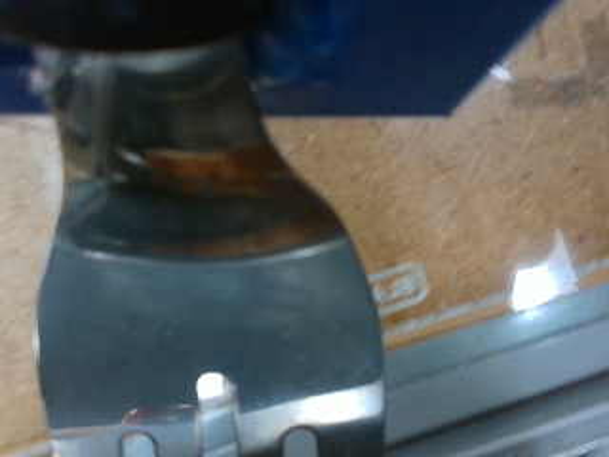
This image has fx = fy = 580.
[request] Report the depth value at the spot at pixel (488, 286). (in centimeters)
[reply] 23.8 centimeters from the camera.
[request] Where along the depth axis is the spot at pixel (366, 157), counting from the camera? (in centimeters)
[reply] Close to 22.8 centimeters.
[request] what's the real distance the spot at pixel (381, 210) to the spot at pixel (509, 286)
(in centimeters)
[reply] Somewhere around 6.2 centimeters.
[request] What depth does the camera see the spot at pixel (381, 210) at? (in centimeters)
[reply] Maybe 23.1 centimeters.
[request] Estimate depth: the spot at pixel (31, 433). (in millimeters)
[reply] About 228 millimeters.
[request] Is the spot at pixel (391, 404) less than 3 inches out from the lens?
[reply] No
